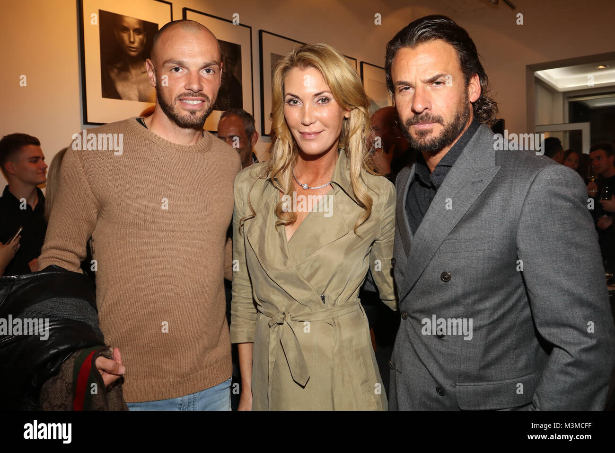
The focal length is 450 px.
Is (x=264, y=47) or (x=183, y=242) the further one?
(x=264, y=47)

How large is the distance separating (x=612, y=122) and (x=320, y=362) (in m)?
10.4

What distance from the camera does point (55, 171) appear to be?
104 inches

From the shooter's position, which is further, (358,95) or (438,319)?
(358,95)

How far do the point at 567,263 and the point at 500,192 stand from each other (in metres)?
0.30

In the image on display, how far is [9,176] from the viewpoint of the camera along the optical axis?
3150 mm

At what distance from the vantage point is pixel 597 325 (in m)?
1.30

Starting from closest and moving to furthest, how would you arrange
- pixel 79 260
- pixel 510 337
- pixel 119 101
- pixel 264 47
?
pixel 510 337 → pixel 79 260 → pixel 119 101 → pixel 264 47

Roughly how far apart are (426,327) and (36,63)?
10.5 ft

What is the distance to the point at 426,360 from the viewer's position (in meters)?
1.61

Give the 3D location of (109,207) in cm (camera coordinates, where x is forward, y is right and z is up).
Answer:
(178, -78, 8)

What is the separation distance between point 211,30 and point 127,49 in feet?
3.17

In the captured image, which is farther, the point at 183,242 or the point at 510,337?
the point at 183,242

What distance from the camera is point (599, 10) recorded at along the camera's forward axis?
7.31 m

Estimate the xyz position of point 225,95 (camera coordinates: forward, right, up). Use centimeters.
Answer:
(452, -82, 132)

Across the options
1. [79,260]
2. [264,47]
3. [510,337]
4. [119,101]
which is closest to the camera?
[510,337]

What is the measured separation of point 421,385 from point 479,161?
32.4 inches

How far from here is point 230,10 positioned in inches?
182

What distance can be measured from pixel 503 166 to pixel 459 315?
0.52 meters

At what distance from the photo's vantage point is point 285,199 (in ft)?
6.58

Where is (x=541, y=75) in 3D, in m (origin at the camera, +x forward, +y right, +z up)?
(9.69, 5.05, 3.26)

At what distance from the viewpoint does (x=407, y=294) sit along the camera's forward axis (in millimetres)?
1684
